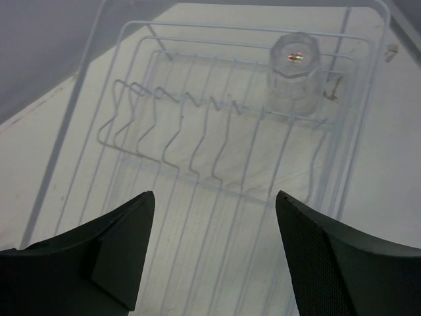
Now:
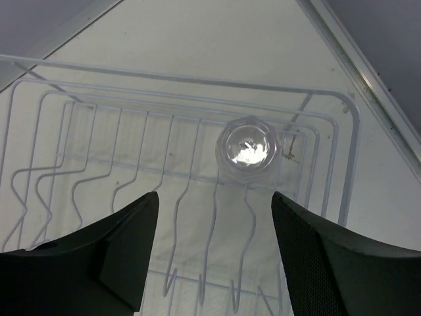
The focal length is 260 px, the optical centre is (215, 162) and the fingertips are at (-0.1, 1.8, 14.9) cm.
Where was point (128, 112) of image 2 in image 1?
[200, 60]
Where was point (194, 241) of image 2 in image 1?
[237, 169]
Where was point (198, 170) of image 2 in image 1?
[249, 109]
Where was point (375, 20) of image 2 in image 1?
out of view
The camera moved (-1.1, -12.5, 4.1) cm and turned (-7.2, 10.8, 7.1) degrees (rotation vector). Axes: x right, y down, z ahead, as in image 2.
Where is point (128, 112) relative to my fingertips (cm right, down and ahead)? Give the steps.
Same point in image 1: (200, 60)
Lens distortion: small
Without the rotation = (200, 60) rotated by (7.2, -10.8, -7.1) degrees = (131, 22)
Parallax in y = 22 − 112 = -90 px
Pixels from centre = 22 − 162 = -140 px
Depth = (focal length × move down − pixels from centre × move ahead) ÷ parallax = (260 × (-12.5) − (-140) × 4.1) ÷ (-90) = (-3250 − (-574)) ÷ (-90) = -2676 ÷ (-90) = 29.7 cm
Right of the camera = (x − centre x) × depth ÷ focal length = (128 − 215) × 29.7 ÷ 260 = -9.9 cm
Down from the camera = (y − centre y) × depth ÷ focal length = (112 − 162) × 29.7 ÷ 260 = -5.7 cm
Offset = (right, down, depth) − fingertips = (-9.9, -5.7, 29.7) − (-0.1, 1.8, 14.9) = (-9.8, -7.5, 14.8) cm
Is that point where the fingertips would close? no
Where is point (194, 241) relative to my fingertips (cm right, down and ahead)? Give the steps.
Same point in image 1: (237, 169)
Lens distortion: small
Without the rotation = (237, 169) rotated by (7.2, -10.8, -7.1) degrees = (187, 136)
Parallax in y = 136 − 241 = -105 px
Pixels from centre = 136 − 162 = -26 px
Depth = (focal length × move down − pixels from centre × move ahead) ÷ parallax = (260 × (-12.5) − (-26) × 4.1) ÷ (-105) = (-3250 − (-106.6)) ÷ (-105) = -3143.4 ÷ (-105) = 29.9 cm
Right of the camera = (x − centre x) × depth ÷ focal length = (194 − 215) × 29.9 ÷ 260 = -2.4 cm
Down from the camera = (y − centre y) × depth ÷ focal length = (241 − 162) × 29.9 ÷ 260 = 9.1 cm
Offset = (right, down, depth) − fingertips = (-2.4, 9.1, 29.9) − (-0.1, 1.8, 14.9) = (-2.3, 7.3, 15.0) cm
Is that point where the fingertips would close? no
